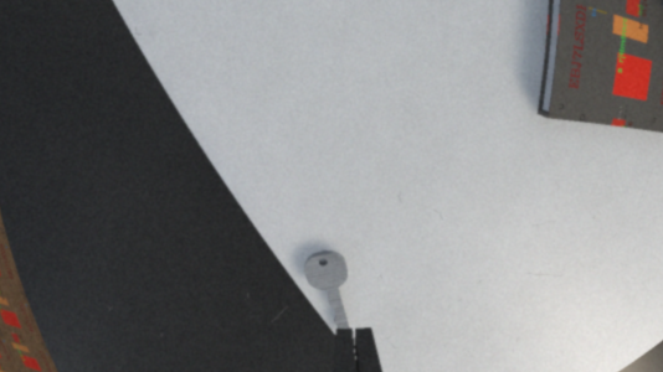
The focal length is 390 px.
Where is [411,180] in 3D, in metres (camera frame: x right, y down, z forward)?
(0.035, -0.002, 0.169)

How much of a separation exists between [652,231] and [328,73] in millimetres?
217

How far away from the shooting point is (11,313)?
1.171 meters

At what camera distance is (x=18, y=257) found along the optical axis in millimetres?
179

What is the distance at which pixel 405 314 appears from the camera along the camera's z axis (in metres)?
0.197

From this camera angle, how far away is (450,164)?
0.547 feet

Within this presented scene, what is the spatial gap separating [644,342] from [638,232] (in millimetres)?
126

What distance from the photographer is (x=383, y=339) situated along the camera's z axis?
20.3cm

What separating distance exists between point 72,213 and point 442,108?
18.4 cm

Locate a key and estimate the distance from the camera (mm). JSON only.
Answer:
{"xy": [329, 280], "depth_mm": 183}

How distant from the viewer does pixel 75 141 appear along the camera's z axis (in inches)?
6.16

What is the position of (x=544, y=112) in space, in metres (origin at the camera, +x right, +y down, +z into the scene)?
(0.093, -0.032, 0.153)

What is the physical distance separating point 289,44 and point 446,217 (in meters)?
0.103

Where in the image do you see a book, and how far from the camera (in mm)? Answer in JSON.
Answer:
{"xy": [626, 55], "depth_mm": 139}

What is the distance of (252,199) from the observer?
0.556 feet

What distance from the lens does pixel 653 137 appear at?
165mm
